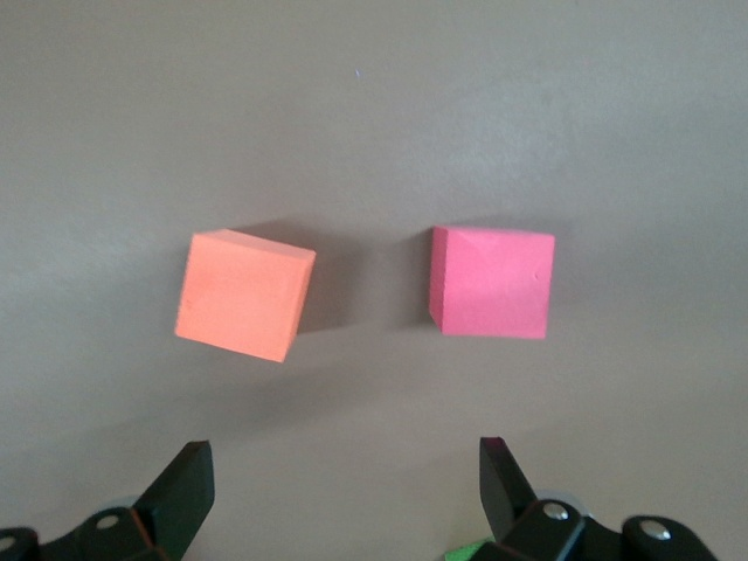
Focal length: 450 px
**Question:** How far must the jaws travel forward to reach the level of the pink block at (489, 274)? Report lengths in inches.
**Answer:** 3.6 in

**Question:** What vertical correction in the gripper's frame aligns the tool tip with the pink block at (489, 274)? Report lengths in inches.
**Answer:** up 2.1 in

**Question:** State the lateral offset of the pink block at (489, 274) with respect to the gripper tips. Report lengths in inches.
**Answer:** right 2.9 in

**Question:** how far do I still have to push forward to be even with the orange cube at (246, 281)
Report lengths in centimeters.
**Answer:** 8.9 cm

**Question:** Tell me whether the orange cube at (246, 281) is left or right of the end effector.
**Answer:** left

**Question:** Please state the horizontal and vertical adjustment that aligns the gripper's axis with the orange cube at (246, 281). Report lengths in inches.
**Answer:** left 2.3 in, up 2.0 in

